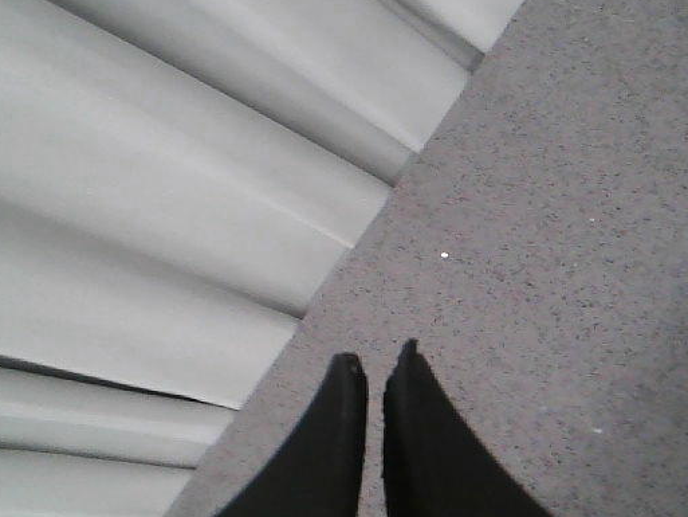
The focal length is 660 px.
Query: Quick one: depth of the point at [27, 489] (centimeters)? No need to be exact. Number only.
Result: 56
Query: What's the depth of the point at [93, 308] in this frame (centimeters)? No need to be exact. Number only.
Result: 51
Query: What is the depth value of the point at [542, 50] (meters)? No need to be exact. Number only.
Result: 0.56
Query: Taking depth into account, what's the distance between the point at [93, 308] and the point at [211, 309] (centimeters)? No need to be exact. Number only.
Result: 10
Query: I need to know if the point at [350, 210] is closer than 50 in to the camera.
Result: Yes.
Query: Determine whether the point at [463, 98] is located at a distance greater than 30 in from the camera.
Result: No.
